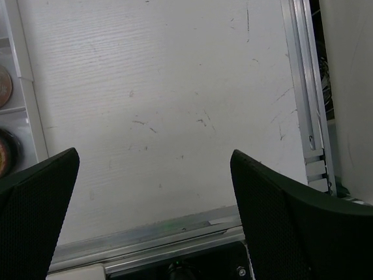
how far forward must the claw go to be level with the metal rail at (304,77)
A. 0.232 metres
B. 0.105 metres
A
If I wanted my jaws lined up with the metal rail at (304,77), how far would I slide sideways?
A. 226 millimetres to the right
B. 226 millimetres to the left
A
